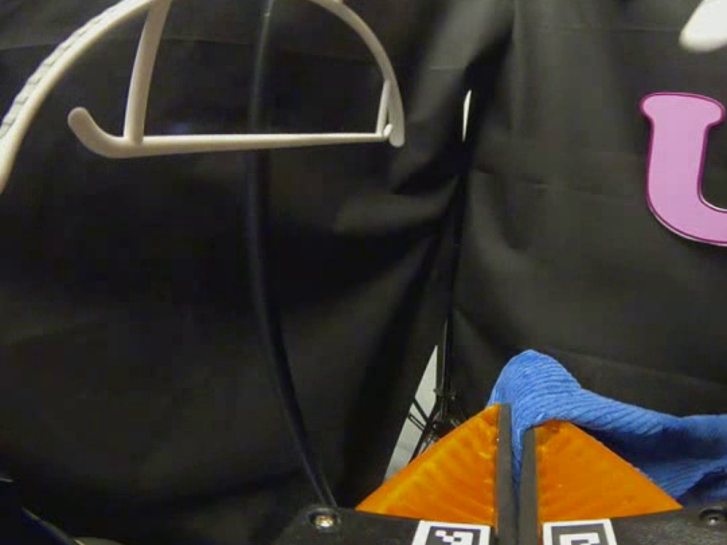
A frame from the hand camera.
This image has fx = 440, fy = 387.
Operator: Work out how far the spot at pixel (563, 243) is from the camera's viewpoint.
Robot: 74.4 cm
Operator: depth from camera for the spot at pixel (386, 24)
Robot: 59.1 cm
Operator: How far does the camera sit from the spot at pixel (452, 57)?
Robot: 69.0 cm
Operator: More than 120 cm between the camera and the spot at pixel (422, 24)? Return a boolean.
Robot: False
